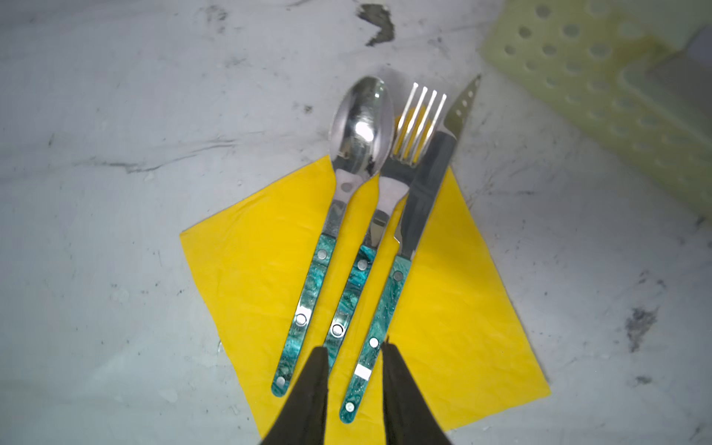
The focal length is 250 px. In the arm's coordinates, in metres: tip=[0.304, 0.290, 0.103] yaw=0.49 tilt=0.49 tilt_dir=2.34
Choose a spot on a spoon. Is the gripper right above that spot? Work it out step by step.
Spoon: at (362, 127)
Spot straight below the gripper: (365, 293)
Offset right in the picture ≈ -0.001 m
Offset up in the picture ≈ 0.102 m
Picture right, in the arm's axes = (cos(yaw), sin(yaw)) = (cos(0.49), sin(0.49)) = (0.882, 0.471)
Picture up, in the arm's axes = (-sin(yaw), cos(yaw)) = (-0.471, 0.882)
Move = offset right × picture right + offset up × picture up = -0.001 × (0.882, 0.471) + 0.102 × (-0.471, 0.882) = (-0.049, 0.089) m
Target = tip + move = (0.304, 0.290) + (-0.049, 0.089) = (0.255, 0.379) m
Distance to move = √((-0.049)² + 0.089²) = 0.102 m
Lined up (within 0.02 m)? 0.102 ≥ 0.02, so no
